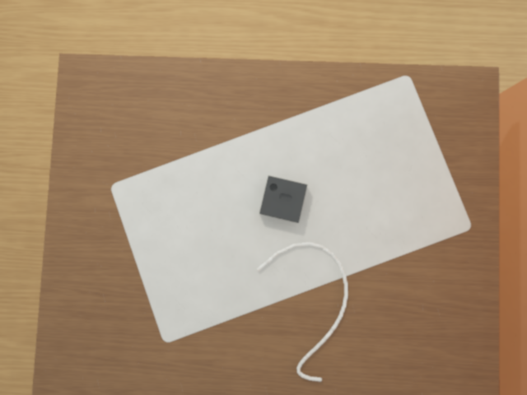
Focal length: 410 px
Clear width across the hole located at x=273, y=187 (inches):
0.6 inches
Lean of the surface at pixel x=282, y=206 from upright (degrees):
90°
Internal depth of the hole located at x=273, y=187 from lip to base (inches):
0.3 inches
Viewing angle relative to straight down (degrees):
4°
